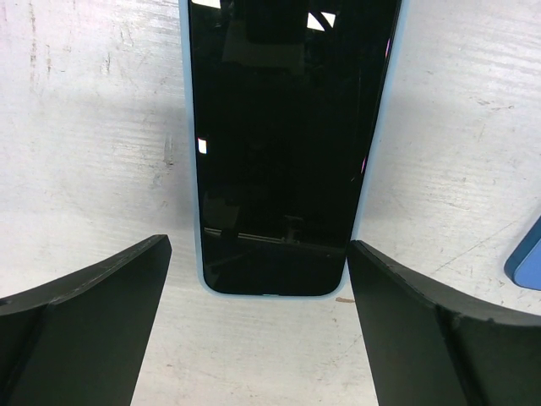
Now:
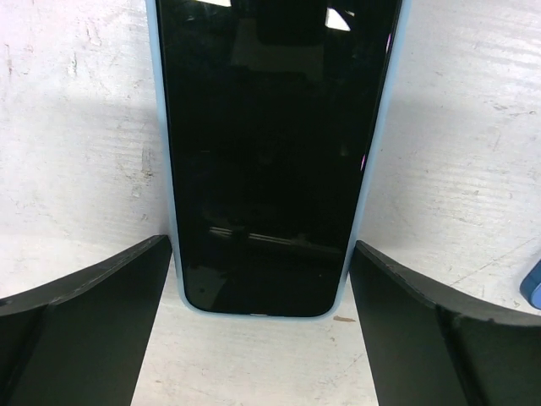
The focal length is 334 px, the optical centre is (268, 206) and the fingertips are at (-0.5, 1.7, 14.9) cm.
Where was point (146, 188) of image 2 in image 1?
[167, 176]
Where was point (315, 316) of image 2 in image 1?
[322, 295]
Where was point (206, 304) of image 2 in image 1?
[222, 285]
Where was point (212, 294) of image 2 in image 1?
[227, 276]
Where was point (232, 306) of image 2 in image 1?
[245, 287]
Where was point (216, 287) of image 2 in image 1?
[231, 269]
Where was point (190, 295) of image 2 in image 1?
[207, 277]
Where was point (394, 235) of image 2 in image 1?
[392, 220]
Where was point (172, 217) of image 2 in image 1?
[191, 202]
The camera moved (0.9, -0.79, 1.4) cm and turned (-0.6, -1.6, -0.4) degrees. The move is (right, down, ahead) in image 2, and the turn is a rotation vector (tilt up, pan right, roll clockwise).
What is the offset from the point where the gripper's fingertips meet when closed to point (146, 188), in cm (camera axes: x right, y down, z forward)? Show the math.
Match in image 1: (167, 176)
Lens distortion: small
Without the rotation = (167, 176) rotated by (0.6, 1.6, 0.4) degrees = (177, 172)
Disparity in x = 177 - 146 = 31 px
Pixels from centre = 177 - 268 = -91 px
Depth = (focal length × move right - pixels from centre × move ahead) / disparity = (334 × 0.9 - (-91) × 1.4) / 31 = (300.6 - (-127.4)) / 31 = 428 / 31 = 13.8 cm
Right of the camera = (x - centre x) × depth / focal length = (146 - 268) × 13.8 / 334 = -5.0 cm
Down from the camera = (y - centre y) × depth / focal length = (188 - 206) × 13.8 / 334 = -0.7 cm
Offset = (right, down, depth) - fingertips = (-5.0, -0.7, 13.8) - (-0.5, 1.7, 14.9) = (-4.5, -2.4, -1.1) cm
Would the fingertips close on that exact spot? no
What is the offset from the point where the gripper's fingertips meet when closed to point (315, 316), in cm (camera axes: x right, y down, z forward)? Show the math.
Match in image 1: (322, 295)
Lens distortion: small
Without the rotation = (322, 295) rotated by (0.6, 1.6, 0.4) degrees = (331, 292)
Disparity in y = 292 - 316 = -24 px
Pixels from centre = 292 - 206 = 86 px
Depth = (focal length × move down - pixels from centre × move ahead) / disparity = (334 × (-0.79) - 86 × 1.4) / (-24) = (-263.86 - 120.4) / (-24) = -384.26 / (-24) = 16.0 cm
Right of the camera = (x - centre x) × depth / focal length = (315 - 268) × 16.0 / 334 = 2.3 cm
Down from the camera = (y - centre y) × depth / focal length = (316 - 206) × 16.0 / 334 = 5.3 cm
Offset = (right, down, depth) - fingertips = (2.3, 5.3, 16.0) - (-0.5, 1.7, 14.9) = (2.8, 3.6, 1.1) cm
Would the fingertips close on that exact spot? no
